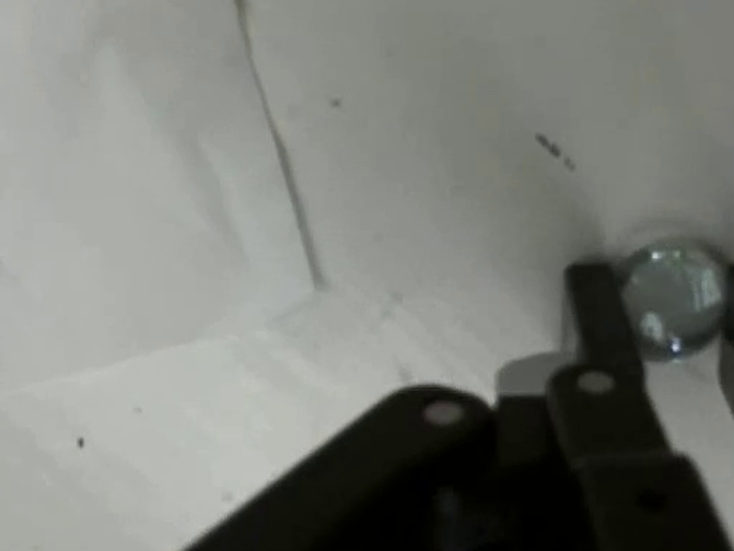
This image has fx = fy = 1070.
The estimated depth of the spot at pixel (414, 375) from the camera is 176 mm.
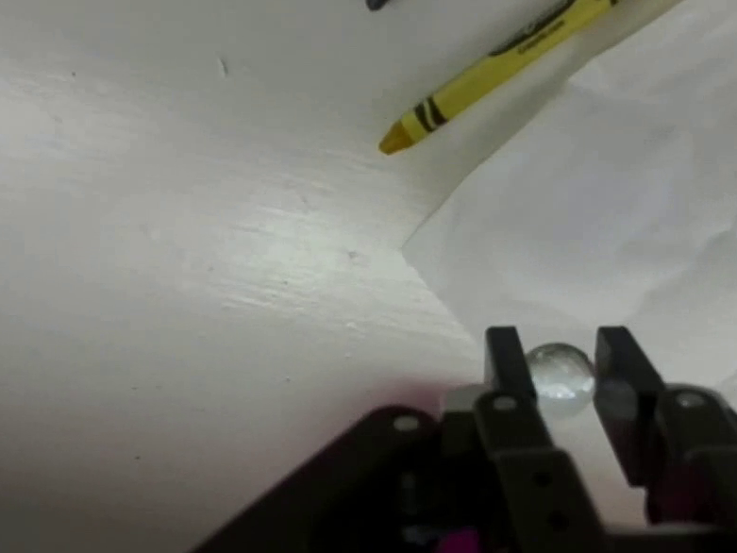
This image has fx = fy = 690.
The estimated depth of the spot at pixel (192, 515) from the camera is 277 mm.
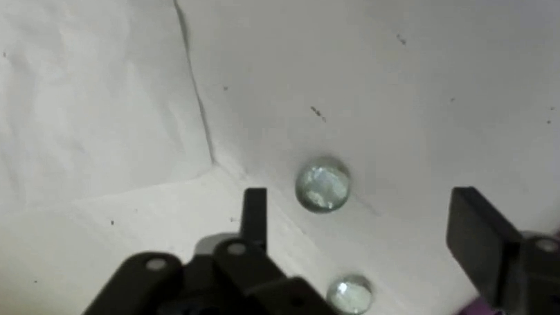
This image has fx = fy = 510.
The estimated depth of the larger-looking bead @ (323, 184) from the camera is 194 mm.
